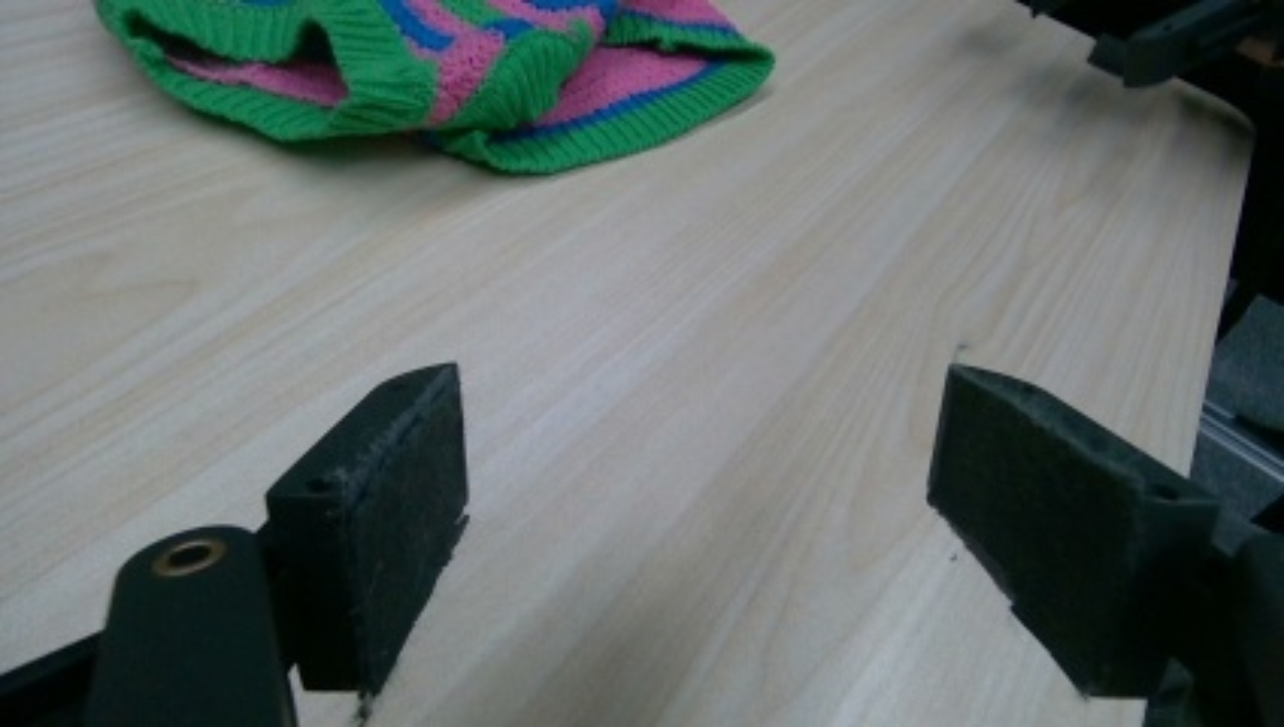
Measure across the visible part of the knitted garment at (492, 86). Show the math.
Actual size: about 20.7 cm
Edges: (162, 86), (758, 86)
Size in the image = 758 - 162 = 596 px
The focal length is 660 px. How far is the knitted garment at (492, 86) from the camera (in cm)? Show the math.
Distance = focal length * actual size / size in the image = 660 * 20.7 / 596 = 22.9 cm
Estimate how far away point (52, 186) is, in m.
0.18
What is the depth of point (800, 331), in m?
0.20
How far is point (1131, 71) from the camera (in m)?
0.26
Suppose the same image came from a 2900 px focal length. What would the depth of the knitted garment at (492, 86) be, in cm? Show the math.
Distance = focal length * actual size / size in the image = 2900 * 20.7 / 596 = 100.7 cm
